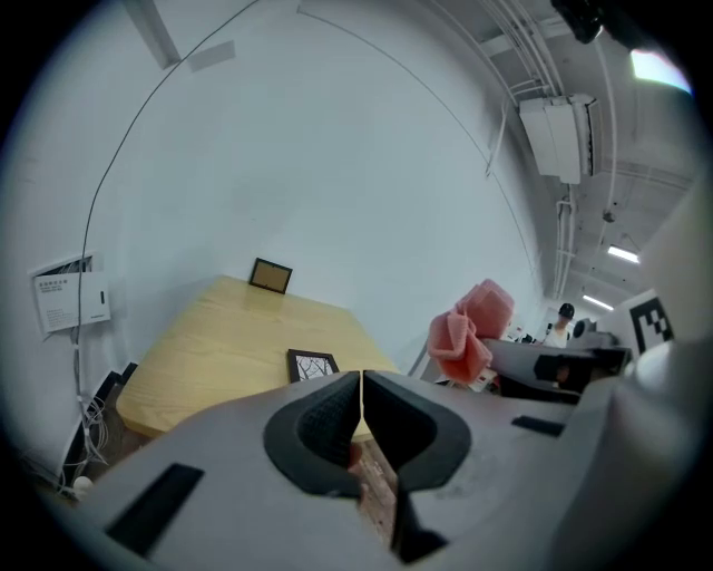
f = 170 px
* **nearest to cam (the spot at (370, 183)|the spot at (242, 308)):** the spot at (242, 308)
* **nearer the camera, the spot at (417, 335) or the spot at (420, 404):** the spot at (420, 404)
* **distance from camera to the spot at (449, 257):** 101.6 centimetres
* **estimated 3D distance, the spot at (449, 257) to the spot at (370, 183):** 69.7 centimetres
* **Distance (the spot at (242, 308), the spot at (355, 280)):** 49.8 centimetres
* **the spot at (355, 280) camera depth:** 79.3 centimetres
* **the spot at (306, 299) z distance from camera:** 71.7 centimetres
